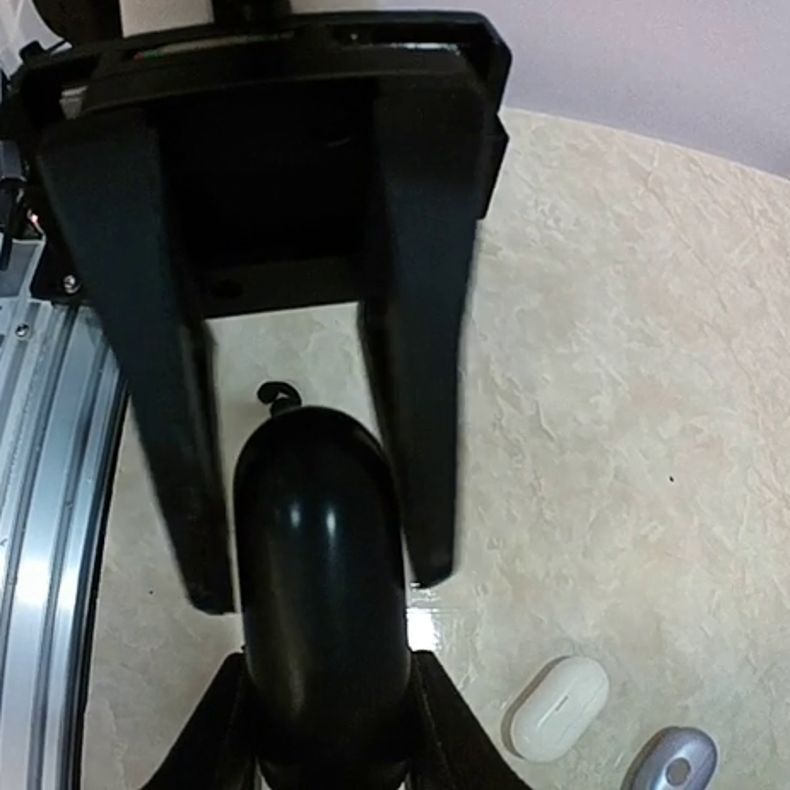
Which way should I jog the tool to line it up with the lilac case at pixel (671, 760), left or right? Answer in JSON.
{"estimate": "right"}
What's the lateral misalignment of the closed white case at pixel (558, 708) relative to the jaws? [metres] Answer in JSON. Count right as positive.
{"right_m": 0.127}
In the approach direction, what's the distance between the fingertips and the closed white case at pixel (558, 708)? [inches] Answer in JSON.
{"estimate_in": 4.0}
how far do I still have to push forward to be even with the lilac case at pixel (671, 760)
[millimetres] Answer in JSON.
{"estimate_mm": 67}
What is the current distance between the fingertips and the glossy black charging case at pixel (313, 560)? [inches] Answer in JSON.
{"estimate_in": 1.4}
